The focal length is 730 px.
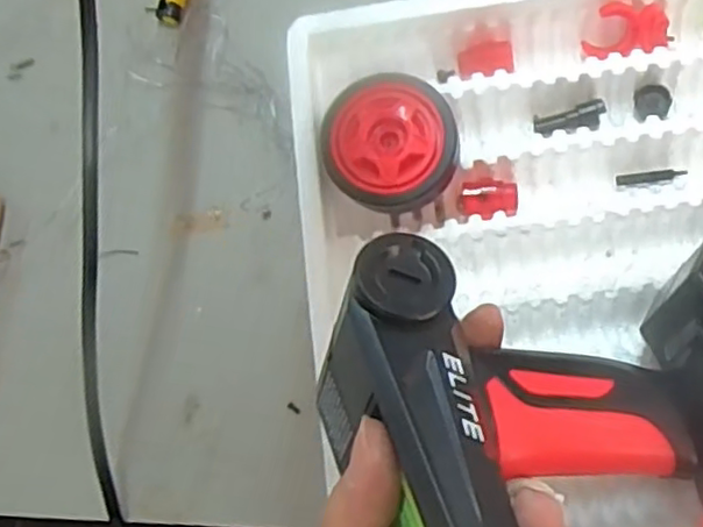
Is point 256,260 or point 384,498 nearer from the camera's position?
point 384,498

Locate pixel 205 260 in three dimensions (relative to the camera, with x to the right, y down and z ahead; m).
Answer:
(-0.066, -0.003, 0.370)

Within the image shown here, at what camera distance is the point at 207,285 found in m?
0.368

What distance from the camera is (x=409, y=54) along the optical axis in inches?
13.62

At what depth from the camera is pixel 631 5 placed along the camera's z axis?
314 millimetres

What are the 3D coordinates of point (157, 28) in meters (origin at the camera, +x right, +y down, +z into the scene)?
(-0.094, -0.120, 0.386)

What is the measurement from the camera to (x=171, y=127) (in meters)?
0.384

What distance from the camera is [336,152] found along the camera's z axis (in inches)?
12.19

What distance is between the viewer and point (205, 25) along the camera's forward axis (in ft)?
1.261

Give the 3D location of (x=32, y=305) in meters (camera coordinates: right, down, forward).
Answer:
(-0.149, 0.018, 0.394)

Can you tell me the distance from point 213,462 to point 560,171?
207 mm

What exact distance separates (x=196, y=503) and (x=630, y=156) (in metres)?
0.249

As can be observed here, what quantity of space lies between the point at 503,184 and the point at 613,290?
70mm

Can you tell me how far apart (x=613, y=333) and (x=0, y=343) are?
0.286 meters

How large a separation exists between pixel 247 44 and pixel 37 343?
178 mm

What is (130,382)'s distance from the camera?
36.6 centimetres

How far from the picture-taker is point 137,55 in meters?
0.380

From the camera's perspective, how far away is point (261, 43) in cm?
37.8

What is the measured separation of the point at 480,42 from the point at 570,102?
52 millimetres
